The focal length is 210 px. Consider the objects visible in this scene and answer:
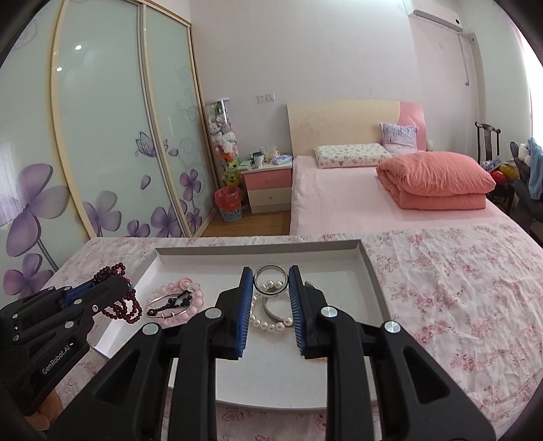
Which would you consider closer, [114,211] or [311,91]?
[114,211]

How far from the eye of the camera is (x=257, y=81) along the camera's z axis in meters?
1.775

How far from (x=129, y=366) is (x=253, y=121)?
7.280ft

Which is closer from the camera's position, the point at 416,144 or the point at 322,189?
the point at 322,189

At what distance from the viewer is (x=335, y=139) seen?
6.213 ft

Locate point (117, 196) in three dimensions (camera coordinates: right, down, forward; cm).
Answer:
(-88.6, -13.9, 97.1)

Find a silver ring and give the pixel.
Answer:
[269, 294]

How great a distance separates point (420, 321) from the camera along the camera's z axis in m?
0.168

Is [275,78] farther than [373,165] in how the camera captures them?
Yes

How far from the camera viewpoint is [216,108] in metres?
1.804

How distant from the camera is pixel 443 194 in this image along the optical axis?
79.5cm

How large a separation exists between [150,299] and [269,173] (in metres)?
1.713

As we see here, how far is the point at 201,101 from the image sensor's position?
1.891m

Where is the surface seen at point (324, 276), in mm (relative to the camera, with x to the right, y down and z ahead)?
(70, 74, 260)

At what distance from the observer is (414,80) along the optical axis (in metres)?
1.477

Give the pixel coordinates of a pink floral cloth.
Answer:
[458, 278]

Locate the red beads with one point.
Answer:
[127, 306]

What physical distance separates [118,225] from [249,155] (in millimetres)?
1537

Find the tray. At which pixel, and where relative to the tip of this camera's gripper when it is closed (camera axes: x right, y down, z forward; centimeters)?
[258,249], offset (-1.9, 0.4, 16.5)

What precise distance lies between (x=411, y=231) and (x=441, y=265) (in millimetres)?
98

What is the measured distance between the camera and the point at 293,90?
5.861 feet
